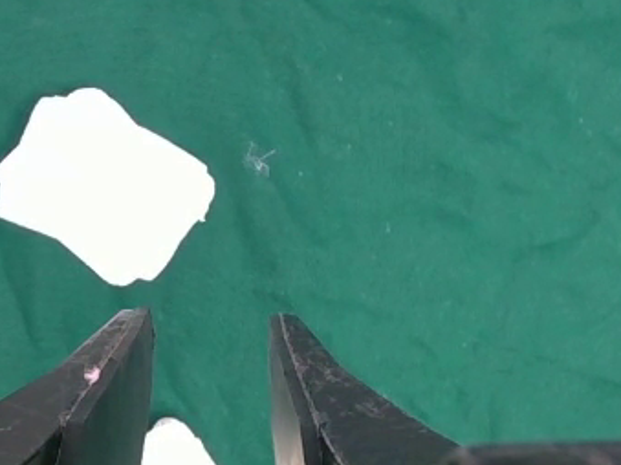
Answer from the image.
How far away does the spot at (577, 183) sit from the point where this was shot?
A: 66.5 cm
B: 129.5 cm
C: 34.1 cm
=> C
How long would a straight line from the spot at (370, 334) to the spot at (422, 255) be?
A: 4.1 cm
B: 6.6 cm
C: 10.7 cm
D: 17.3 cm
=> A
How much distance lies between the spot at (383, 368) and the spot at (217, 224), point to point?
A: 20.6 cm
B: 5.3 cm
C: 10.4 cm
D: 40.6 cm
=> C
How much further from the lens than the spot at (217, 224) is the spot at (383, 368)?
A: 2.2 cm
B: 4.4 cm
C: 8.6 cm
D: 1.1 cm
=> B
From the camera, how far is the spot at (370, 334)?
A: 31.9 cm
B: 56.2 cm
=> A
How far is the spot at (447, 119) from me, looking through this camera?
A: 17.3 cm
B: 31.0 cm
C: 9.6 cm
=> B
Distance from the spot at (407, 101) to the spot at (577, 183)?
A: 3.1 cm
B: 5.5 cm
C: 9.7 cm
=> C
